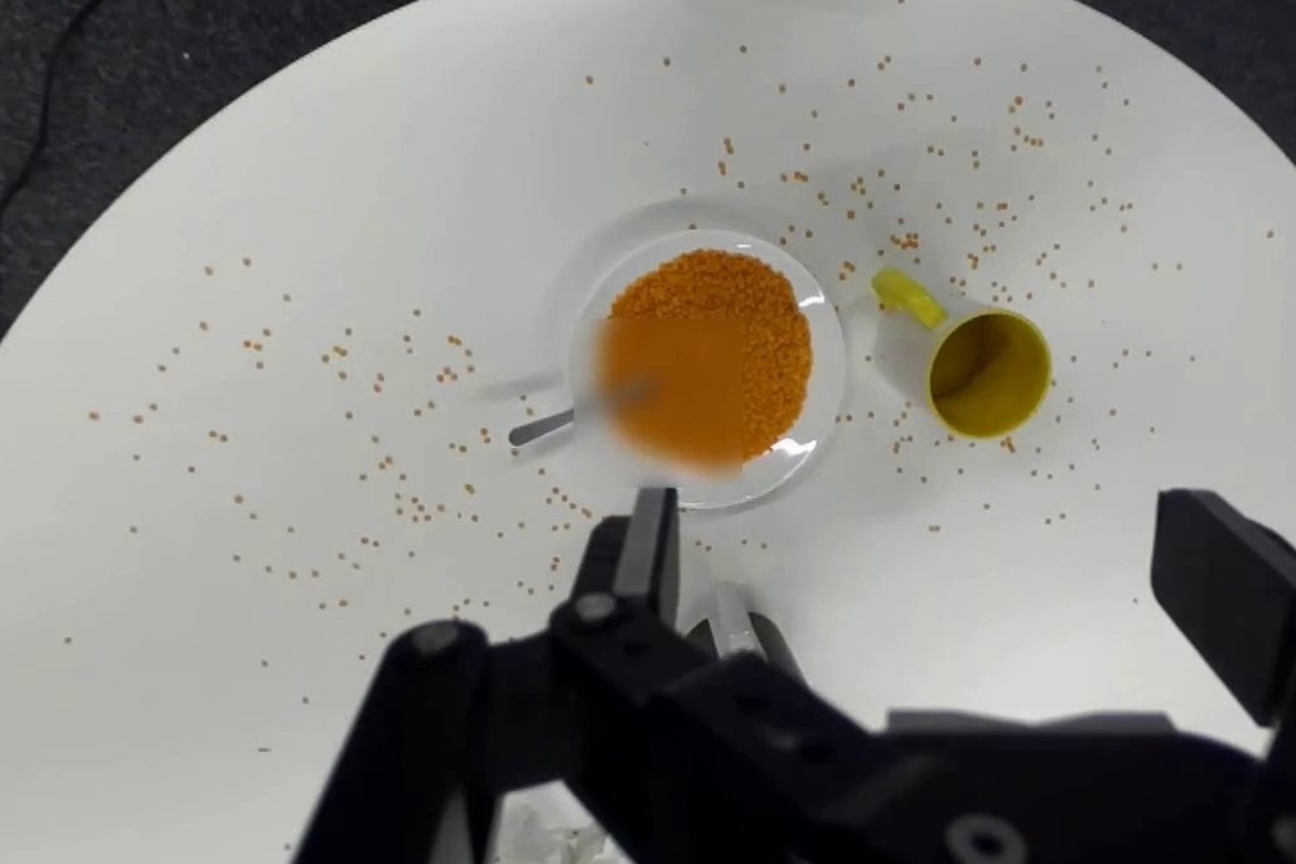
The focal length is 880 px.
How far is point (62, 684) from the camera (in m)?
0.56
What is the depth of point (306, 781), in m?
0.61
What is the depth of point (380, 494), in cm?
57.1
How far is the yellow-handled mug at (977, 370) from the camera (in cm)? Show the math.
Actual span ~ 11.5 cm
Opposite edges: (878, 333), (1045, 395)
Span in the image = sqrt((1045 - 878)**2 + (395 - 333)**2) = 178 px
Distance = focal length * actual span / span in the image = 880 * 11.5 / 178 = 56.9 cm
